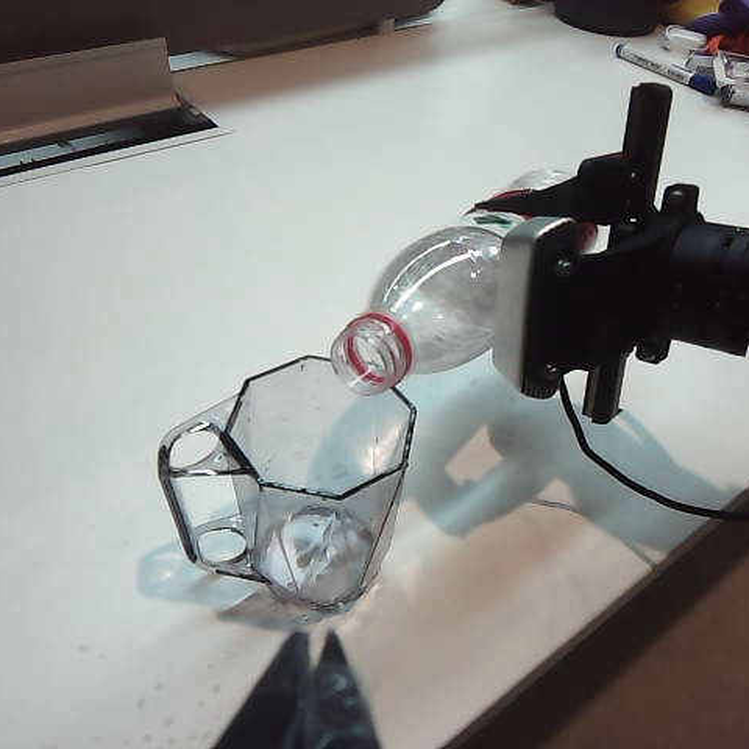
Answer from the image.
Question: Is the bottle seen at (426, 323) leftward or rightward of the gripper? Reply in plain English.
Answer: The bottle seen at (426, 323) is positioned to the gripper's right.

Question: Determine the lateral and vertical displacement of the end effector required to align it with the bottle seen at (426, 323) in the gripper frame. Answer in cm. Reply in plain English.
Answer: To center the bottle seen at (426, 323) on the tool axis, the gripper moves 2.6 cm to the right and 5.1 cm down.

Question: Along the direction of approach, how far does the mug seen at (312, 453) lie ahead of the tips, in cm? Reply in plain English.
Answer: Counting only the direction the gripper points, the mug seen at (312, 453) is ahead of the jaw tips by 21.5 cm.

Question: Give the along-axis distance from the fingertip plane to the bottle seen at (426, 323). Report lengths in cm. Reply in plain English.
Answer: Only counting the approach direction, the bottle seen at (426, 323) is forward of the fingertip plane by 21.8 cm.

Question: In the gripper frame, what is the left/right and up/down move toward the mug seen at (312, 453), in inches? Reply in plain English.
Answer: The alignment correction needed for the mug seen at (312, 453) in the end effector's frame is 1.1 in to the left and 4.7 in down.

